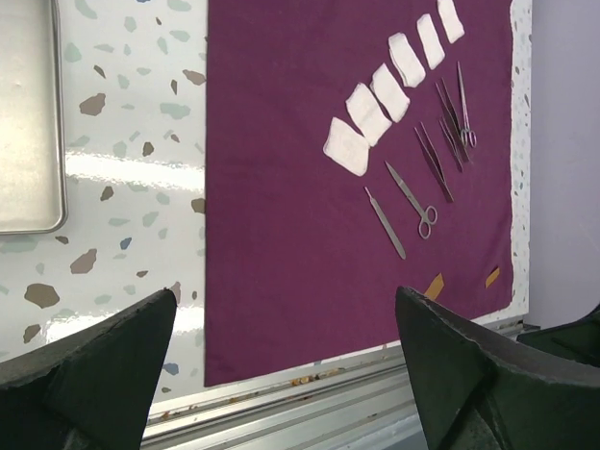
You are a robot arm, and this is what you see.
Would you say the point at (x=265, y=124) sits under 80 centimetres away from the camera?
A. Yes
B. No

A.

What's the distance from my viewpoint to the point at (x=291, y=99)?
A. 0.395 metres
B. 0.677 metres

A.

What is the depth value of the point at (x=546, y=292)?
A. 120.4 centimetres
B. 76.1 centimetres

B.

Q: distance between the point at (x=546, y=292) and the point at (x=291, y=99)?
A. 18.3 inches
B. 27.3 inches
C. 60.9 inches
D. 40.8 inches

B.

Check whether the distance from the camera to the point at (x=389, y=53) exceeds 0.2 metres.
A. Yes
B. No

A.

